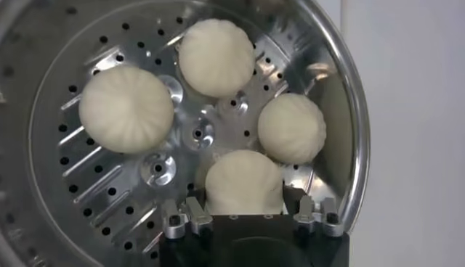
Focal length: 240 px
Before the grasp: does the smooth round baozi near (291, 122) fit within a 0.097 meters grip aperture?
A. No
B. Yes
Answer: B. Yes
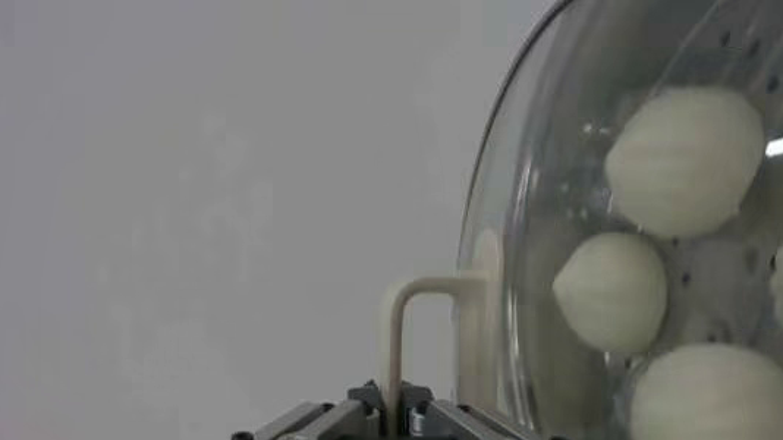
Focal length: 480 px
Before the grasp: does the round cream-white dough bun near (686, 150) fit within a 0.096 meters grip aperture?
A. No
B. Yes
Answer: B. Yes
